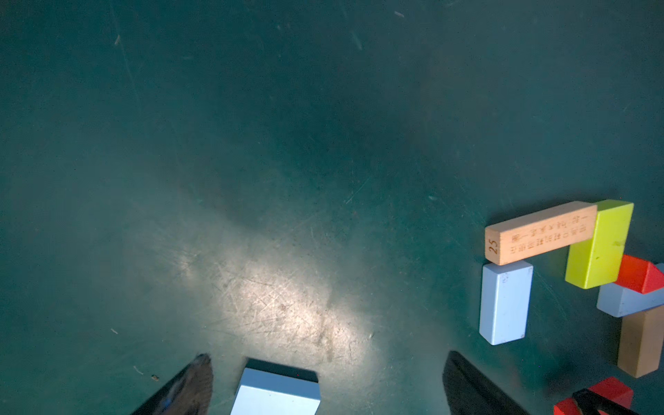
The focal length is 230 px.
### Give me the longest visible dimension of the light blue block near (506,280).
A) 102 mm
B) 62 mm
B

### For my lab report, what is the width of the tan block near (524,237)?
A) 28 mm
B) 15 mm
A

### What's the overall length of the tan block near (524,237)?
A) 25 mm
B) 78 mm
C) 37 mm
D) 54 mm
B

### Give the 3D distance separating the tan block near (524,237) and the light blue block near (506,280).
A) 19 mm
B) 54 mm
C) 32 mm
C

